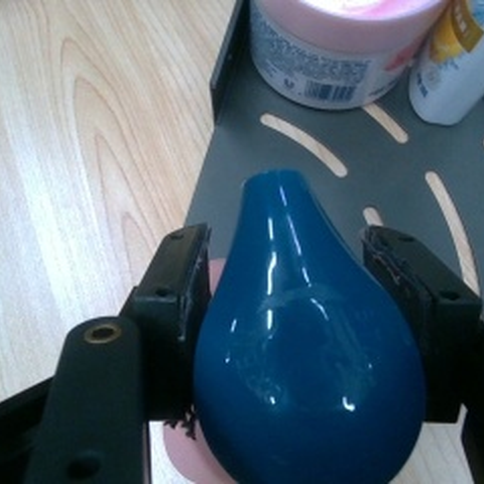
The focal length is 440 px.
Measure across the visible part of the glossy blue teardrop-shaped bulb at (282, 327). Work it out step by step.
Real size ≈ 3.5 cm
Edges: (202, 327), (408, 327)
Size in pixels = 408 − 202 = 206 px
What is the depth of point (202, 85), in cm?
24.8
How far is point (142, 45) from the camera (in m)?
0.255
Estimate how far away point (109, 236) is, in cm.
22.4
